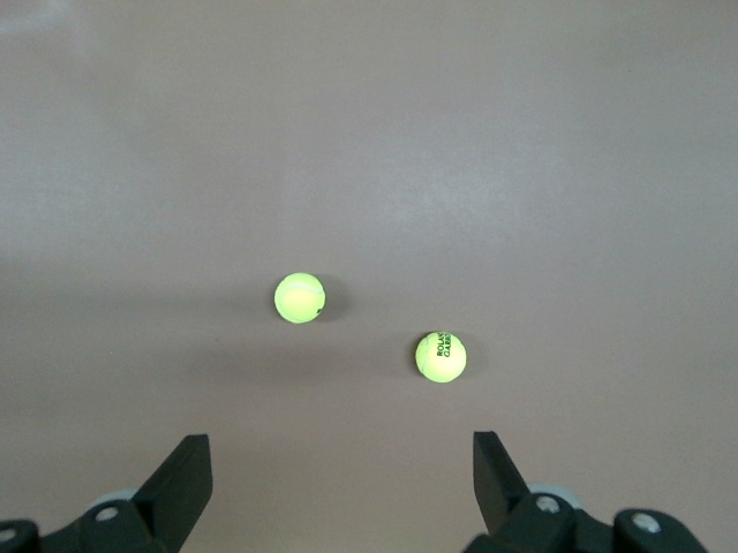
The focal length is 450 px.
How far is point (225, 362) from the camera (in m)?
0.65
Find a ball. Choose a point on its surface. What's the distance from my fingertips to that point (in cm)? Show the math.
Where the fingertips would meet: at (342, 440), depth ≈ 16.4 cm
Ball: at (439, 354), depth ≈ 58.9 cm
Ahead = object depth - fingertip depth = 58.9 - 16.4 = 42.5 cm
Right of the fingertips ≈ 10.0 cm
Down from the fingertips ≈ 4.0 cm
Distance = √(ahead² + right² + down²) = √(42.5² + 10.0² + 4.0²) = 43.8 cm
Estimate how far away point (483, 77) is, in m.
0.61
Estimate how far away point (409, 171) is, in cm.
62.3
